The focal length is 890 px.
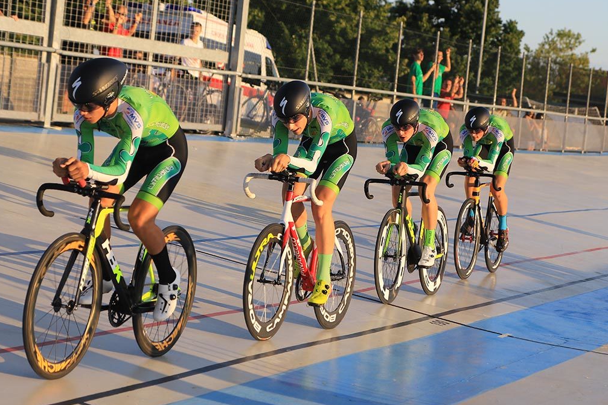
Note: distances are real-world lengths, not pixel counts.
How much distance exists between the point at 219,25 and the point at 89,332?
13145 mm

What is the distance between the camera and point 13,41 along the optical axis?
13.9m

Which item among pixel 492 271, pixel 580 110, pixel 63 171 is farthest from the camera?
pixel 580 110

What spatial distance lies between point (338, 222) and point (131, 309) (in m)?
1.91

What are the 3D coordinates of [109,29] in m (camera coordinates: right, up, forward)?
(-3.32, 2.95, 15.03)

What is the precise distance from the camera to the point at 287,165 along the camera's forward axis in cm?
518

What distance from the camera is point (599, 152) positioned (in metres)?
31.5

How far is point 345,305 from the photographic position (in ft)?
20.0

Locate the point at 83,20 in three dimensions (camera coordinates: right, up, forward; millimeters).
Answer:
(-3675, 3033, 14647)

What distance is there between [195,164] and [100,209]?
28.9 feet

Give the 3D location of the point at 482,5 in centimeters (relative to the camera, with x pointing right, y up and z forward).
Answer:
(1128, 1247, 5623)

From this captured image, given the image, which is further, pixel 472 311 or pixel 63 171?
pixel 472 311

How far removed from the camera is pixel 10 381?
4.12 meters

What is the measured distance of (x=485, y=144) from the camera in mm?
8660

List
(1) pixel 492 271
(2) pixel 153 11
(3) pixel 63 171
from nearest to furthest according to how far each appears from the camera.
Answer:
(3) pixel 63 171
(1) pixel 492 271
(2) pixel 153 11

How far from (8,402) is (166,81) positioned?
12.4 metres

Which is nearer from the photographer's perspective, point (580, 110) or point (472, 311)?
point (472, 311)

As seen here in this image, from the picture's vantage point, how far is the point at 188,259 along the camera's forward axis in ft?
16.1

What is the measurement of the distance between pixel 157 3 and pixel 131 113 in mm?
11781

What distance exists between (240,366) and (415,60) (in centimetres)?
1624

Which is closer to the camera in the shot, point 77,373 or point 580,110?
point 77,373

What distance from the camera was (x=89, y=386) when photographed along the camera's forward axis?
4.23 meters

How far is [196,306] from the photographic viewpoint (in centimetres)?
599
